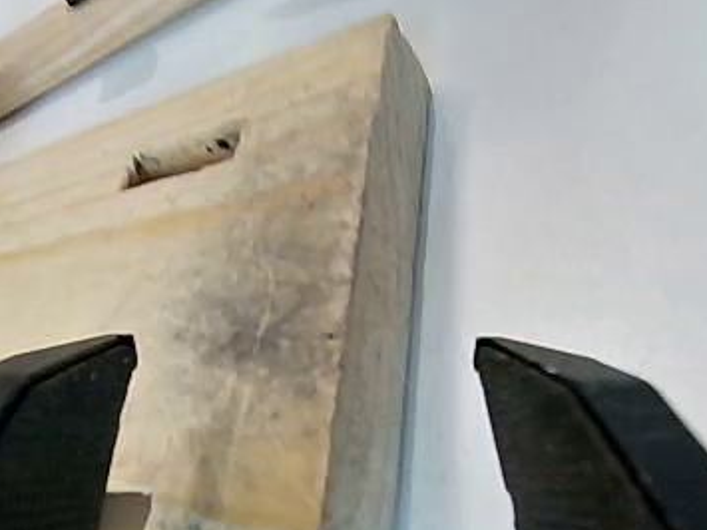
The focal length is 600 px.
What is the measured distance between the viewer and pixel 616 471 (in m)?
0.061

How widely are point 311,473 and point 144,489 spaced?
1.36 inches

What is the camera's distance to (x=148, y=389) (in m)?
0.117

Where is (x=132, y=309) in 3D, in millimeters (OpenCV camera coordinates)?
(-50, 10, 131)

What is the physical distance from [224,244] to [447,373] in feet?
0.178

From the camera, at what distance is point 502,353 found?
89mm

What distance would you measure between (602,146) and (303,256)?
0.065 meters

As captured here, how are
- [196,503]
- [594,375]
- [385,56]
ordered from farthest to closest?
[385,56] > [196,503] > [594,375]

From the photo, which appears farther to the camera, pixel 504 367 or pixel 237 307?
pixel 237 307

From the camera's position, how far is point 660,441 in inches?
2.48

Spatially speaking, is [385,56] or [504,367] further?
[385,56]

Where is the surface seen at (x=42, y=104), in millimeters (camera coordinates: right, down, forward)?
(-142, -73, 270)

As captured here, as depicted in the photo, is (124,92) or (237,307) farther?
(124,92)

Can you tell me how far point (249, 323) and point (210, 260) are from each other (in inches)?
0.88

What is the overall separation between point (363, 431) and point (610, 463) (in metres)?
0.048

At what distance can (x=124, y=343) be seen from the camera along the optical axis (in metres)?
0.091

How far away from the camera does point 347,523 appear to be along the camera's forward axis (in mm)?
93

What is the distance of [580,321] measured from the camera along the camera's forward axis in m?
0.112

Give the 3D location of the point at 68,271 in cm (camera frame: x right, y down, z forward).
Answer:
(-7.3, 0.2, 14.8)

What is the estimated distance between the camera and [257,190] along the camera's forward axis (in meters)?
0.134

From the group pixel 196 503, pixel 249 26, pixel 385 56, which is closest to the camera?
pixel 196 503

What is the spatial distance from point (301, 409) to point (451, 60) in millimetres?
105

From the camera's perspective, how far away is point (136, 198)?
0.153m
